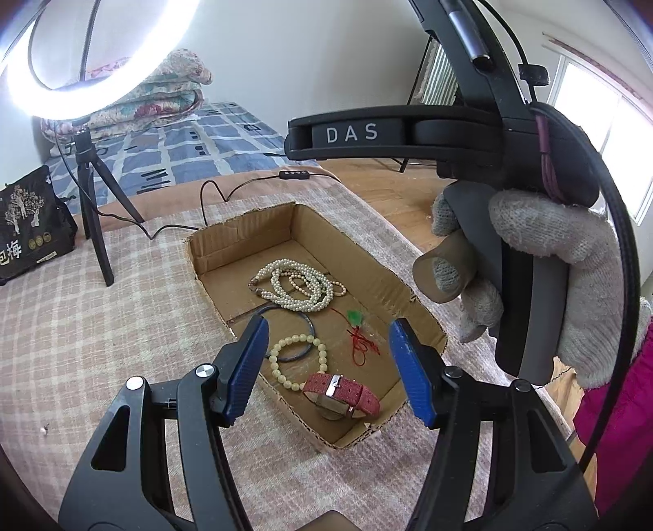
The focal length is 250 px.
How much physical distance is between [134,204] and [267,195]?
10.37 inches

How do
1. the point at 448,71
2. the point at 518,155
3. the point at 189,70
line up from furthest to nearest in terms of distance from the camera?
the point at 448,71 > the point at 189,70 > the point at 518,155

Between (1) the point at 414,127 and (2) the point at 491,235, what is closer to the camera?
(1) the point at 414,127

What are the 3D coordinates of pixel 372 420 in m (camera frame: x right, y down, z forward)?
(0.036, 0.129, 0.167)

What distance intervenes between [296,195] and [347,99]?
1601 millimetres

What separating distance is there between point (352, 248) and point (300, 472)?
0.250 meters

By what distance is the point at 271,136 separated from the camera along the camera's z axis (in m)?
0.792

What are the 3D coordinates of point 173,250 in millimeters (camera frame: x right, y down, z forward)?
(-216, -10, 306)

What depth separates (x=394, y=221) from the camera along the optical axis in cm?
115.7

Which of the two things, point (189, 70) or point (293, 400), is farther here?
point (189, 70)

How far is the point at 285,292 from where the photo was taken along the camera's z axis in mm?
294

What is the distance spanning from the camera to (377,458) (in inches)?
6.95

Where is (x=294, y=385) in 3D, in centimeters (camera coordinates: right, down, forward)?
(-3.1, 11.8, 20.9)

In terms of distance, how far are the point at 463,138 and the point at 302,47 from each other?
1.722m

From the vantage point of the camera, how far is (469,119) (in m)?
0.061

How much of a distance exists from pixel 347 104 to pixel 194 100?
4.170ft

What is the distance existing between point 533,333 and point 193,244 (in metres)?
0.309

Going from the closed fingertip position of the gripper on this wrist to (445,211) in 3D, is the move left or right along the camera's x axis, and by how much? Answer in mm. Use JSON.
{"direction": "right", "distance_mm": 59}

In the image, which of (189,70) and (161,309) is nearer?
(161,309)

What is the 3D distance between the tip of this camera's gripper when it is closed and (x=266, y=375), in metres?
0.130

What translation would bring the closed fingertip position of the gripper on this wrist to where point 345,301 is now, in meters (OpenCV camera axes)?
(0.022, 0.019, 0.179)

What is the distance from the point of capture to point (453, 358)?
0.921ft

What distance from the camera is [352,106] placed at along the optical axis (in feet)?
5.599

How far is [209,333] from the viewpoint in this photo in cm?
23.8

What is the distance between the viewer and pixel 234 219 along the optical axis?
0.286m

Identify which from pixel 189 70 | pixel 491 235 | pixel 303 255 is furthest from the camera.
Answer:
pixel 189 70

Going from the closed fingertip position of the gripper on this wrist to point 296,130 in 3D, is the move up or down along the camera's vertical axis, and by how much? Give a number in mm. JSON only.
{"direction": "up", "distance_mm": 88}
